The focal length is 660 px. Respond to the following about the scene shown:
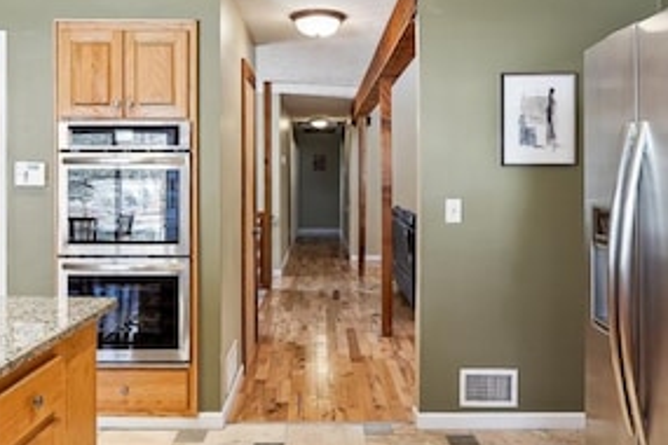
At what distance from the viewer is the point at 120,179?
3.28 metres

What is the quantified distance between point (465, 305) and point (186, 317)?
55.6 inches

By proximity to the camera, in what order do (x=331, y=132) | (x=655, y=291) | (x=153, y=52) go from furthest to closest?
(x=331, y=132) > (x=153, y=52) > (x=655, y=291)

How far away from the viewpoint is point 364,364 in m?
4.59

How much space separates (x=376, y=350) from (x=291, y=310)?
5.34 ft

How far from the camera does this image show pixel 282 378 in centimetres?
424

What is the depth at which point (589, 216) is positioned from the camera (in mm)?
2061

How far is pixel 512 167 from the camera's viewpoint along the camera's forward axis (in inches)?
131

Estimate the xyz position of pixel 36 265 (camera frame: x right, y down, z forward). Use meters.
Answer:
(-1.53, 0.22, 3.35)

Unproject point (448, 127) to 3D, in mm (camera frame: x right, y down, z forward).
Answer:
(580, -490, 3330)

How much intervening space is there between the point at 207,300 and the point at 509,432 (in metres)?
1.67

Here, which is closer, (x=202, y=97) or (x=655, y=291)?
(x=655, y=291)

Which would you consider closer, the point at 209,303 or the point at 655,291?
the point at 655,291

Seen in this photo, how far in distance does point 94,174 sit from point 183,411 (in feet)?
4.19

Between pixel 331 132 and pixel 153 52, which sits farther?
pixel 331 132

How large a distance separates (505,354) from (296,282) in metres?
4.89

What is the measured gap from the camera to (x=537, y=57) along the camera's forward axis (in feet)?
10.9

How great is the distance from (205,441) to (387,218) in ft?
8.70

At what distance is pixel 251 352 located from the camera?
4631 mm

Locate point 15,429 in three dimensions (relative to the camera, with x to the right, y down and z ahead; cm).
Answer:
(-72, 46, 148)

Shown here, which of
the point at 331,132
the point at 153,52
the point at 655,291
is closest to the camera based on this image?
the point at 655,291

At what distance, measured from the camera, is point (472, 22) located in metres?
3.29

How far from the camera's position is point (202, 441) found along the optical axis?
323 centimetres
